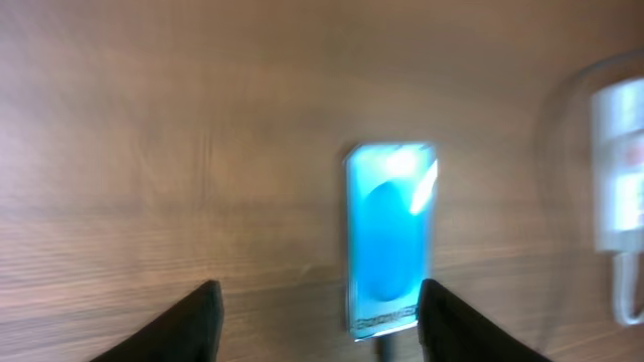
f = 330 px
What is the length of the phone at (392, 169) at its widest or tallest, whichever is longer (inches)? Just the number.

6.0

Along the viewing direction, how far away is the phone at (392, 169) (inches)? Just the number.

9.9

